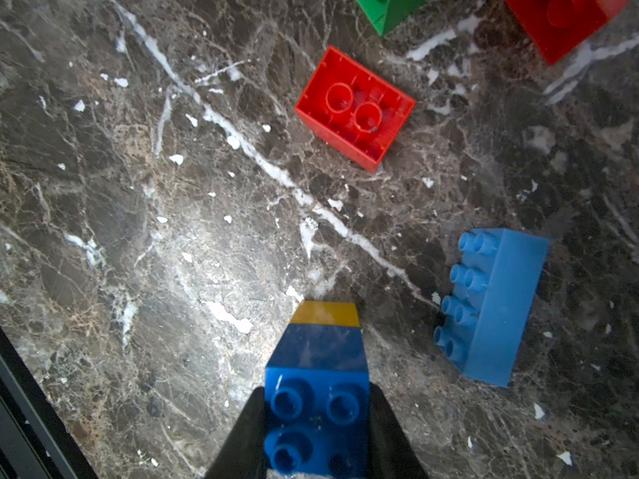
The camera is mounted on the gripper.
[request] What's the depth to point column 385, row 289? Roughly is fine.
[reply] Approximately 15 cm.
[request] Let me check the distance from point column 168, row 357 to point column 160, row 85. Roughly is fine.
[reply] Approximately 15 cm.
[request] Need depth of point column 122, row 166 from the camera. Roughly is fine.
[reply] Approximately 16 cm.
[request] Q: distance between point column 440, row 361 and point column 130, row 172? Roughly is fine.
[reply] Approximately 21 cm.
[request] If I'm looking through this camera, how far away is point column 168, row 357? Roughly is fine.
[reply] Approximately 16 cm.
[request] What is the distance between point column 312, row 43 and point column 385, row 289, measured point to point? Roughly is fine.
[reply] Approximately 13 cm.
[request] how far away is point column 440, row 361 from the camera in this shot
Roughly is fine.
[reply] Approximately 15 cm.
